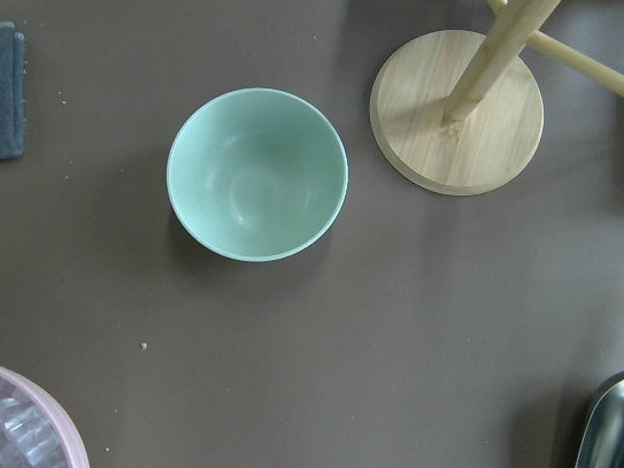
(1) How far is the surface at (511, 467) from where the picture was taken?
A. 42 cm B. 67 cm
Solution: A
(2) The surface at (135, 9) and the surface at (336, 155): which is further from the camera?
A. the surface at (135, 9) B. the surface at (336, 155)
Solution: A
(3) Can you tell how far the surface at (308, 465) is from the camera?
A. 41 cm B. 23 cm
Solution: A
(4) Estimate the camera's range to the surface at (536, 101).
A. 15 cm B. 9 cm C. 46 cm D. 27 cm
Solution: C
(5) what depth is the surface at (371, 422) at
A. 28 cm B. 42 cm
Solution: B
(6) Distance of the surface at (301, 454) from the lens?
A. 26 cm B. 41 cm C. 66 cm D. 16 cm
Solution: B
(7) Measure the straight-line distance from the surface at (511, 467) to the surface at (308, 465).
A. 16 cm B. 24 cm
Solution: A
